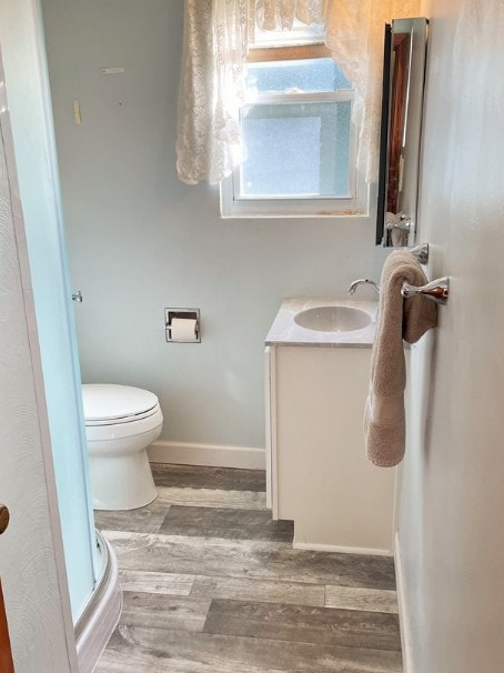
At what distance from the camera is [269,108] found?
9.33ft

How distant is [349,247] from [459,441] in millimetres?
1836

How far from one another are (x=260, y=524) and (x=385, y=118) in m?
1.61

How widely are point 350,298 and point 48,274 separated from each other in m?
1.49

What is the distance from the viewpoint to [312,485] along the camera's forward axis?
8.14 ft

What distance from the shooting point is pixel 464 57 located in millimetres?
1170

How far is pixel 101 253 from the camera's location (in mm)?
3052

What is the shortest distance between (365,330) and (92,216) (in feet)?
4.45

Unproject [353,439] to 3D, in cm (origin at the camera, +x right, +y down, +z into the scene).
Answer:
(36, 37, 240)

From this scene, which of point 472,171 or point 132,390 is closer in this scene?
point 472,171

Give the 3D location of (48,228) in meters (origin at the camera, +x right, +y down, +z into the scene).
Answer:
(-0.53, -0.28, 1.75)

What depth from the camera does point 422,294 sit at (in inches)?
54.6

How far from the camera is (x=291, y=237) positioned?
114 inches

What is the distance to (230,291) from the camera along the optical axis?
9.83 ft

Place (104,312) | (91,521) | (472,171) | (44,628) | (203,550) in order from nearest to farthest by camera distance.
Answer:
(472,171) → (44,628) → (91,521) → (203,550) → (104,312)

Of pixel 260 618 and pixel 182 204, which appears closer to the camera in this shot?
pixel 260 618

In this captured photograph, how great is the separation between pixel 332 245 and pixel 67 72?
1337 millimetres

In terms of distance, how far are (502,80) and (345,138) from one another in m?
2.05

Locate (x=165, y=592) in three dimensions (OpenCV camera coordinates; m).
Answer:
(-0.30, 0.90, 2.32)

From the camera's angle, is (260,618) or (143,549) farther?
(143,549)

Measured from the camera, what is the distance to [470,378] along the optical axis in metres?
1.02

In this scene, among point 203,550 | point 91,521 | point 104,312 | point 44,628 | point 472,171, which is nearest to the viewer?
point 472,171

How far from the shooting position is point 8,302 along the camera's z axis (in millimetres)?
1350
